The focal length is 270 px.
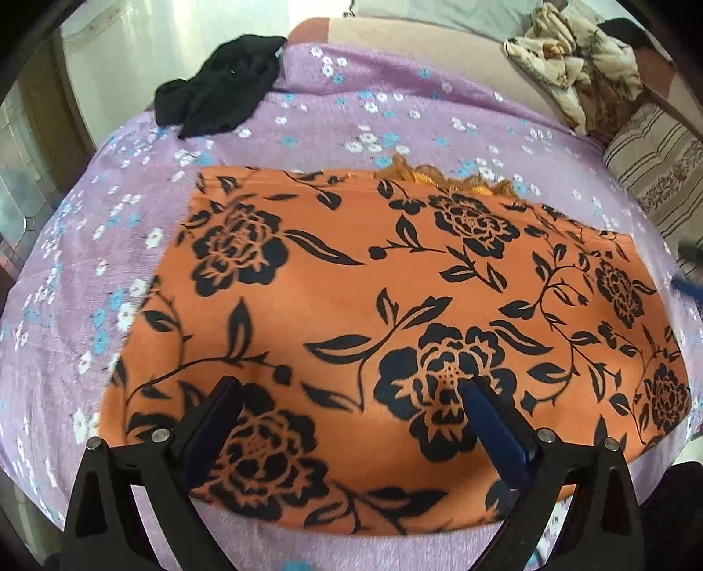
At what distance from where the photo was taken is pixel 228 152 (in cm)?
29.5

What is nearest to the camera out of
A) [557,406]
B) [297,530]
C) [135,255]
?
[297,530]

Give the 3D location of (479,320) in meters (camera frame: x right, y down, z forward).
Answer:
(0.073, 0.011, 0.141)

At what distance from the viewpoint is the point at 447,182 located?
0.241 metres

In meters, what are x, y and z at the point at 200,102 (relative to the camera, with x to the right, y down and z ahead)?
(-0.262, -0.346, 0.320)

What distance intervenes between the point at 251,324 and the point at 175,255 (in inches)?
3.37

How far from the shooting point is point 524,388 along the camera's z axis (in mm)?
118

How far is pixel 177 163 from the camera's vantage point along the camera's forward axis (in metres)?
0.287

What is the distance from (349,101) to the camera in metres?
0.372

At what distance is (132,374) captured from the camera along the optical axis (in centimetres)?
11.3

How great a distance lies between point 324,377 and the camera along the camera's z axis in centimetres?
12.5

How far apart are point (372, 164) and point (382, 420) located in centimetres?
26.0

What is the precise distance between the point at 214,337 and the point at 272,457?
2.75 inches

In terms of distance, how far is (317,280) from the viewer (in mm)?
148

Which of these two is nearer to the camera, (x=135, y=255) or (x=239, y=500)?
(x=239, y=500)

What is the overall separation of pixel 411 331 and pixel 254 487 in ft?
0.363

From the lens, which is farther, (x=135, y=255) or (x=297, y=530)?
(x=135, y=255)

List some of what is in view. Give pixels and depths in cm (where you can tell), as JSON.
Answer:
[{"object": "purple flowered bedspread", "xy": [396, 114], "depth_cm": 36.3}, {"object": "crumpled cream patterned cloth", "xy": [571, 57]}, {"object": "striped cushion", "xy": [659, 176]}, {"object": "black garment", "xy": [220, 88], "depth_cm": 32.9}]
